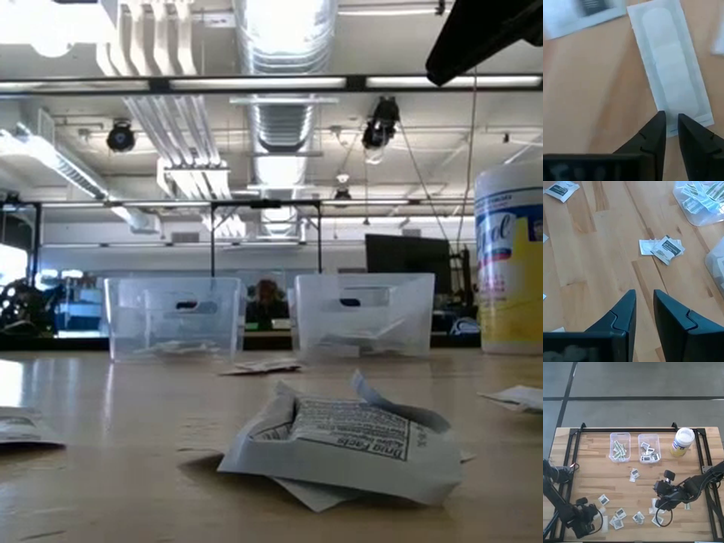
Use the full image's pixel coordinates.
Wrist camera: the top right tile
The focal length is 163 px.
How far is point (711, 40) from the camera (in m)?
0.09
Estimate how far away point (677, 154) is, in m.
0.09
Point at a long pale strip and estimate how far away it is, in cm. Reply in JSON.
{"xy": [668, 65], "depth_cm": 9.0}
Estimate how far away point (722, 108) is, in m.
0.09
